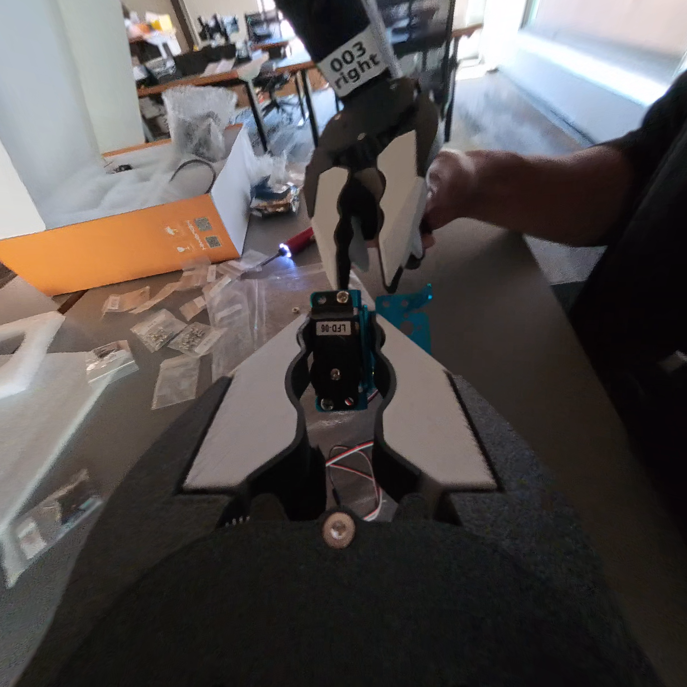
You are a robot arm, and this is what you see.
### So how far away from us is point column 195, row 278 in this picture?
374 mm

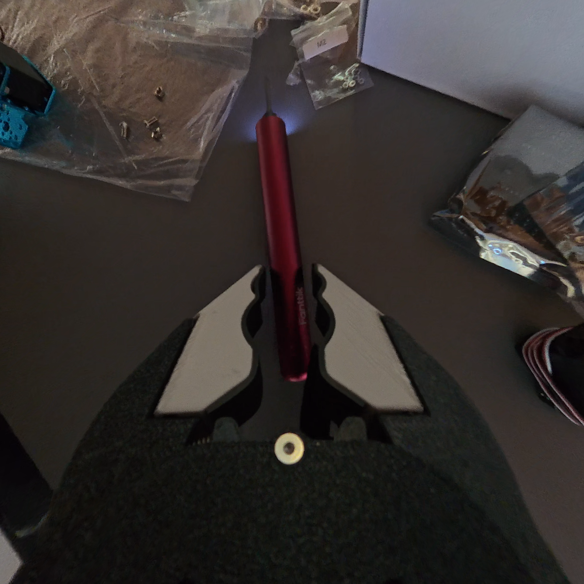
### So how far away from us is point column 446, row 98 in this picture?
156 mm

